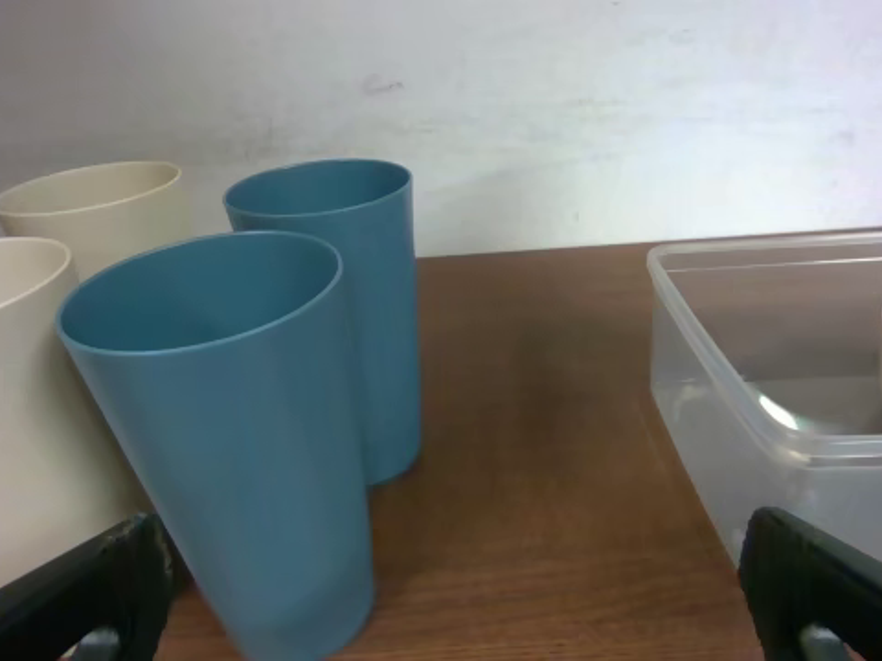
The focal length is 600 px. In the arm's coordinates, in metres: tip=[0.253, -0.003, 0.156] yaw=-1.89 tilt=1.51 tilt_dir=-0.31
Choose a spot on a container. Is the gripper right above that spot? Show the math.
Container: pixel (789, 441)
Spot straight below the gripper: below the image
Gap right in the image ≈ 0.119 m
Gap up in the image ≈ 0.107 m
Image right, in the arm's axes = (cos(yaw), sin(yaw)) = (cos(-1.89), sin(-1.89)) = (-0.314, -0.949)
Image up, in the arm's axes = (-sin(yaw), cos(yaw)) = (0.949, -0.314)
Move = gap right · image right + gap up · image up = 0.119 · (-0.314, -0.949) + 0.107 · (0.949, -0.314) = (0.064, -0.147) m
Goal = tip + move = (0.253, -0.003) + (0.064, -0.147) = (0.317, -0.150) m
Distance to move = √(0.064² + (-0.147)²) = 0.160 m
Lined up (within 0.02 m)? 0.160 ≥ 0.02, so no
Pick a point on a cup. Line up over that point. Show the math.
Cup: pixel (2, 474)
Spot straight below the gripper: below the image
Gap right in the image ≈ -0.180 m
Gap up in the image ≈ 0.103 m
Image right, in the arm's axes = (cos(yaw), sin(yaw)) = (cos(-1.89), sin(-1.89)) = (-0.314, -0.949)
Image up, in the arm's axes = (-sin(yaw), cos(yaw)) = (0.949, -0.314)
Move = gap right · image right + gap up · image up = -0.180 · (-0.314, -0.949) + 0.103 · (0.949, -0.314) = (0.154, 0.138) m
Goal = tip + move = (0.253, -0.003) + (0.154, 0.138) = (0.407, 0.135) m
Distance to move = √(0.154² + 0.138²) = 0.207 m
Lined up to begin with (within 0.02 m)? 0.207 ≥ 0.02, so no
